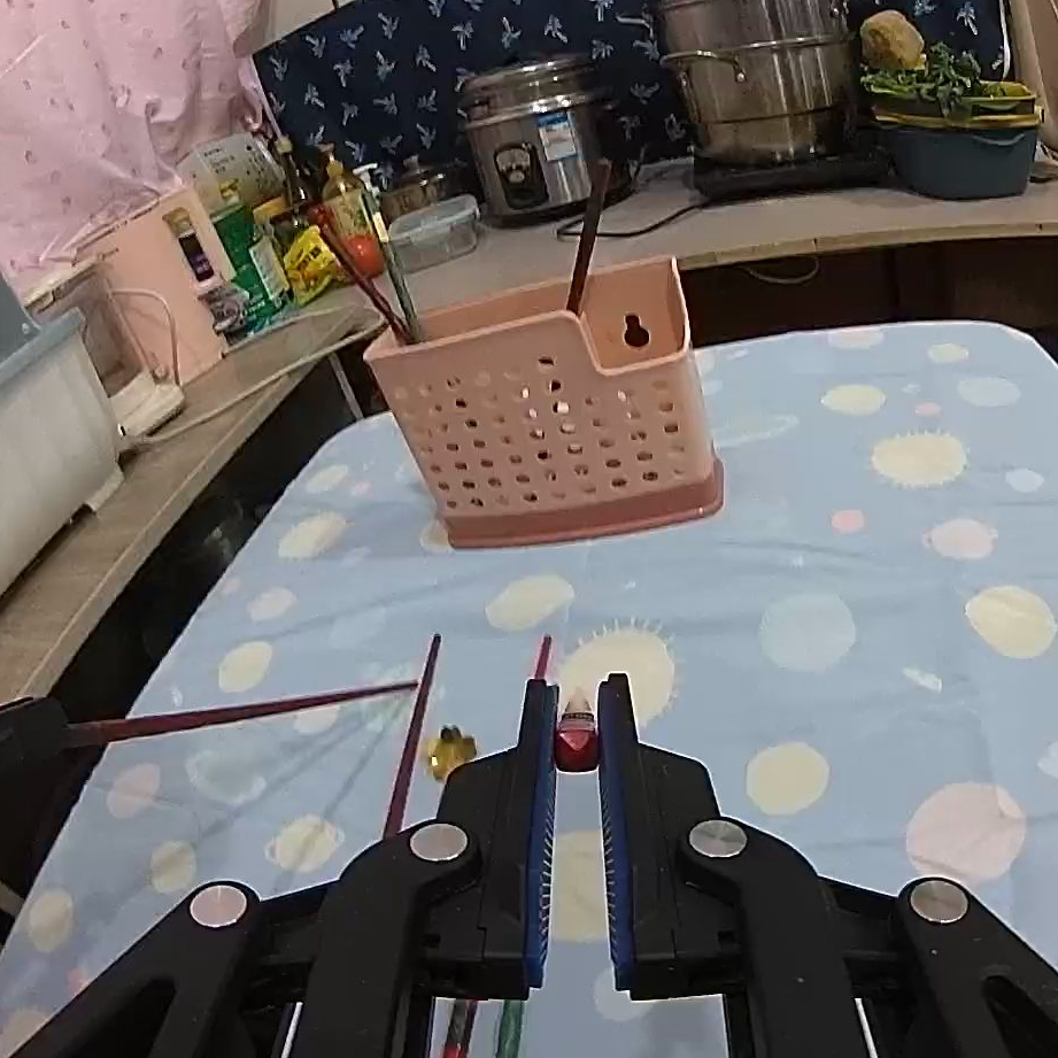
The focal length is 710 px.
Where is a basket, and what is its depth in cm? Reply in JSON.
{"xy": [542, 423], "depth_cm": 40.5}
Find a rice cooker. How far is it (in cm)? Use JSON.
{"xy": [542, 136], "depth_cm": 95.4}
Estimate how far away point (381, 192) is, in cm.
121.4
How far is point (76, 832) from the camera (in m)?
0.346
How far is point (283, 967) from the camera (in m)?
0.058
